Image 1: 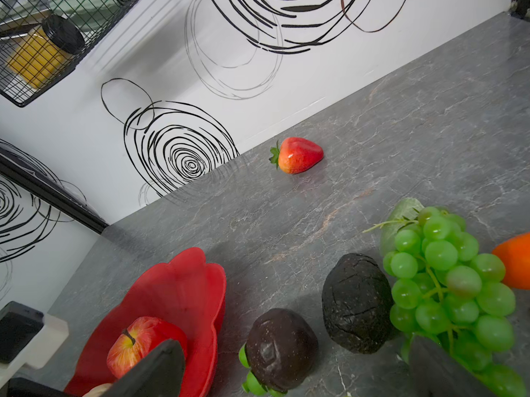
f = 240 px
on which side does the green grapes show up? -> right
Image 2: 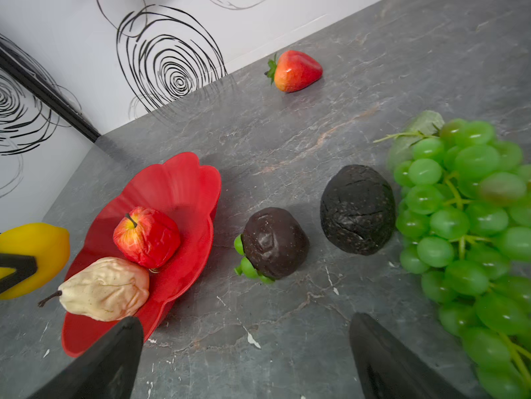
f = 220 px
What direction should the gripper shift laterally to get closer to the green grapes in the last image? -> right
